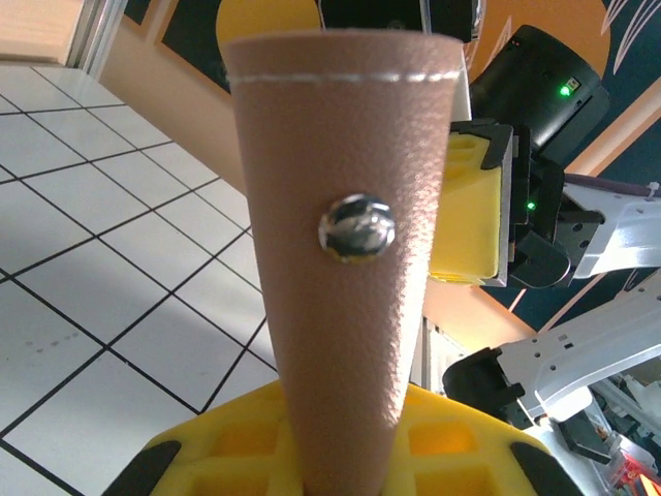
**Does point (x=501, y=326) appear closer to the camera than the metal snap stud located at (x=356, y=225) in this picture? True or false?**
false

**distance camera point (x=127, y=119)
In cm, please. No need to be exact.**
65

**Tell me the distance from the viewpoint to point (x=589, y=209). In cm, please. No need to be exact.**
28

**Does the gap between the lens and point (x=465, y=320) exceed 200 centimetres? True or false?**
false

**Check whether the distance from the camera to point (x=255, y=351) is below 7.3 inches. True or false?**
false

